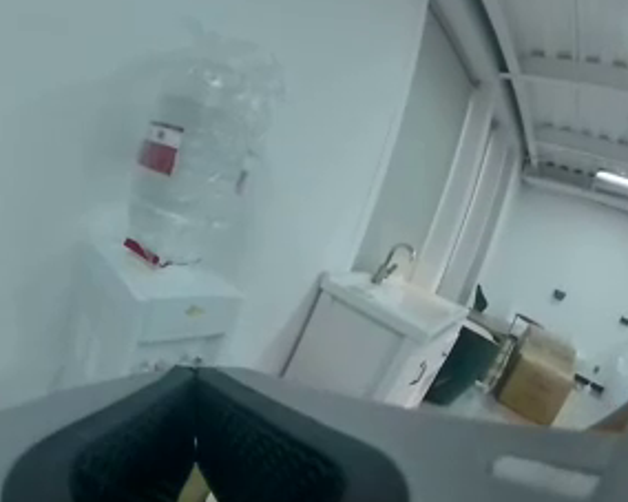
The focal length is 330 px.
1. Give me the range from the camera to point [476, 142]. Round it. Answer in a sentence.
Point [476, 142] appears at a camera distance of 123 inches.
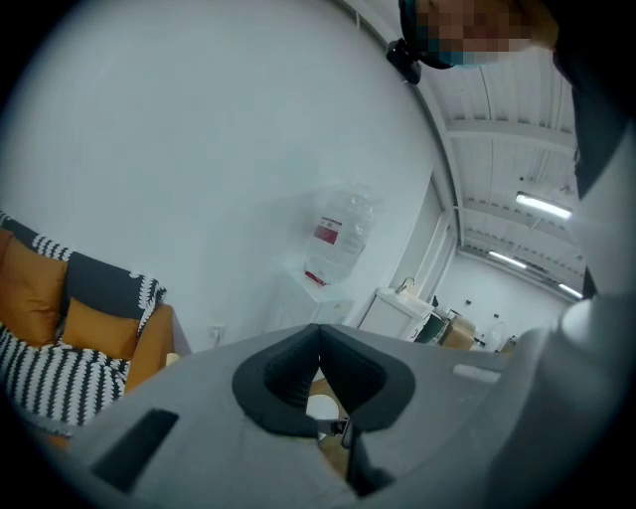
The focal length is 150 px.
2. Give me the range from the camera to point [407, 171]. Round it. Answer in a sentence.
Point [407, 171] appears at a camera distance of 46 inches.
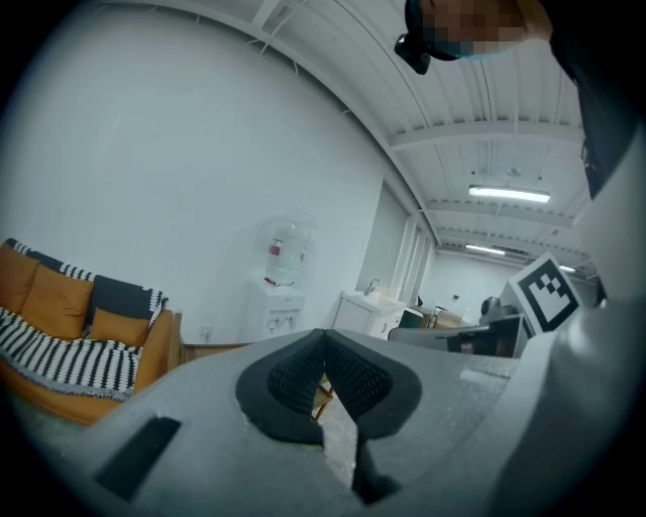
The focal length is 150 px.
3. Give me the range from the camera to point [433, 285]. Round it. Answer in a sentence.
Point [433, 285] appears at a camera distance of 190 inches.
